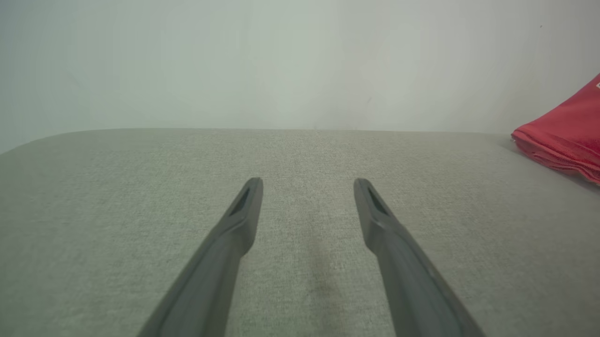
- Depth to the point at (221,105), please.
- ~0.48 metres.
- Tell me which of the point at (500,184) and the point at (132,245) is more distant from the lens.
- The point at (500,184).
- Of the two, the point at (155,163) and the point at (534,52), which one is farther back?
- The point at (534,52).
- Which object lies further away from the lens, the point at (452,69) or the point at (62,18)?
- The point at (452,69).
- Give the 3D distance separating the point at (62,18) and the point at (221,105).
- ~0.30 metres.
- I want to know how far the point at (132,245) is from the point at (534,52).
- ~0.86 metres.
